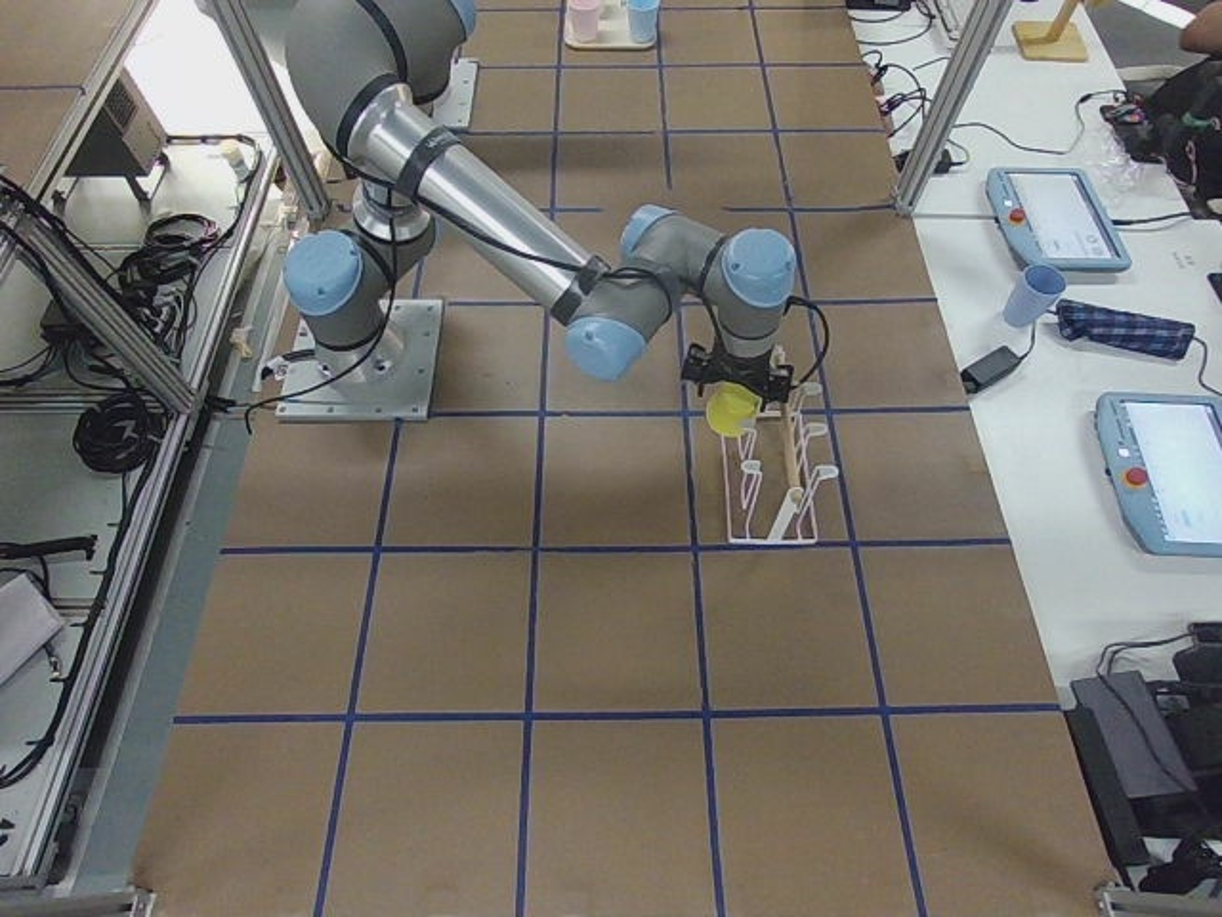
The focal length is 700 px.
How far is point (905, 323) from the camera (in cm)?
126.9
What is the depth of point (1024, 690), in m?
0.953
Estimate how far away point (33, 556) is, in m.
1.752
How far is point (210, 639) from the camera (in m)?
0.999
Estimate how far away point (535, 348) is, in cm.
124.9
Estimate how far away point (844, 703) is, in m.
0.950
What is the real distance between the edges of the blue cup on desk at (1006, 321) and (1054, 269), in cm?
12.2
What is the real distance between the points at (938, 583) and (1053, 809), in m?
0.303
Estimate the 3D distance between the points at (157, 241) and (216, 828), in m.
2.049
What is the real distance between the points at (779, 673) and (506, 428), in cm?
56.6
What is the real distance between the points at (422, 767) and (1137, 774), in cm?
91.5
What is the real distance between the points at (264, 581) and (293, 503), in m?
0.128
